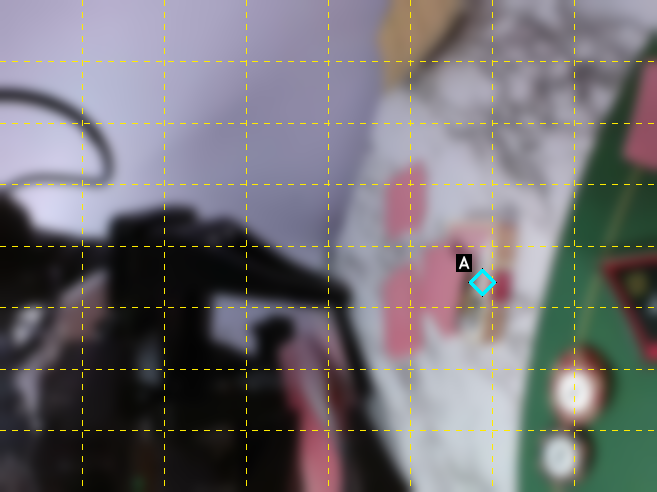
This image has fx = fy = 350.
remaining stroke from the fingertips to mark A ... 14 centimeters.
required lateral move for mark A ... Right.
